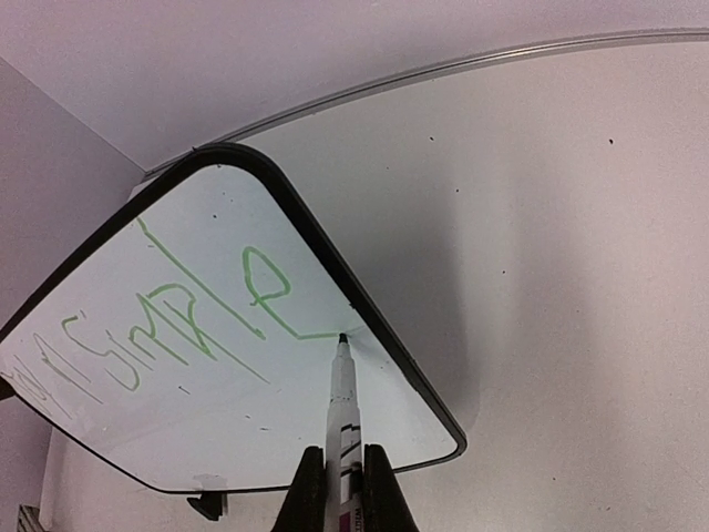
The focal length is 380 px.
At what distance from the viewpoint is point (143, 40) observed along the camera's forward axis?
44.1 cm

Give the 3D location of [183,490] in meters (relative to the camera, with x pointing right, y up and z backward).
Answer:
(-0.146, -0.200, -0.280)

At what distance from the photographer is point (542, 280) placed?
0.24 metres

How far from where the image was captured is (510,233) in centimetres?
27.1

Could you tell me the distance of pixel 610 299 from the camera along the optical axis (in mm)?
211

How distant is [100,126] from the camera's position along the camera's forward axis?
626 mm

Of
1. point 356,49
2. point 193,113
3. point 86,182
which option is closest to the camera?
point 356,49

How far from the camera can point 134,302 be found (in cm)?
13.2

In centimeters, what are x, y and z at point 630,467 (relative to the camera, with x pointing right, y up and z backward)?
(16.9, -11.9, -16.1)

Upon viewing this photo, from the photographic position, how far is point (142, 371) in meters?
0.16

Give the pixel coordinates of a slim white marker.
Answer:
(345,405)

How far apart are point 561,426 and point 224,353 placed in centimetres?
19.8

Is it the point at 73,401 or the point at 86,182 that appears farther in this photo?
the point at 86,182

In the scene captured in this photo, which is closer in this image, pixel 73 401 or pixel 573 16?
pixel 73 401

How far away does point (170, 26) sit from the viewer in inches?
16.52

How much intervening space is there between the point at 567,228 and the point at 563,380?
4.35 inches

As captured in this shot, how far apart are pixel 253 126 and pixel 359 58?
0.705 feet

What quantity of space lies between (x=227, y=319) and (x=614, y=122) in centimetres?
33.6
